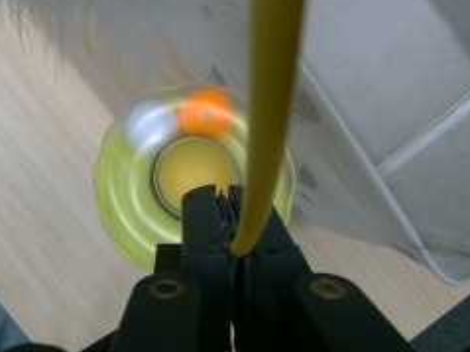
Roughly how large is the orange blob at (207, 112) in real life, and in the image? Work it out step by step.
Actual span ≈ 2.0 cm
Endpoints: (179, 112), (233, 112)
Span in the image = 233 - 179 = 54 px
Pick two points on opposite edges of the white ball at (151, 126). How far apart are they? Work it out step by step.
Actual span ≈ 1.9 cm
Endpoints: (126, 126), (177, 126)
Span in the image = 177 - 126 = 51 px
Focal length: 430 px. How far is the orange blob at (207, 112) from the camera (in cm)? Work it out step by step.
Depth = focal length * actual span / span in the image = 430 * 2.0 / 54 = 15.9 cm
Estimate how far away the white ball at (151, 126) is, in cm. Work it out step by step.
Depth = focal length * actual span / span in the image = 430 * 1.9 / 51 = 16.0 cm
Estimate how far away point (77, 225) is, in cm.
39.8
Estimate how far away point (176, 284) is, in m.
0.077
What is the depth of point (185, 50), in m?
0.375
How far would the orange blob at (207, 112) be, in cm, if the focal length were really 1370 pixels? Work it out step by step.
Depth = focal length * actual span / span in the image = 1370 * 2.0 / 54 = 50.7 cm
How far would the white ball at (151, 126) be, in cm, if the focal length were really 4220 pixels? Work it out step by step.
Depth = focal length * actual span / span in the image = 4220 * 1.9 / 51 = 157.2 cm
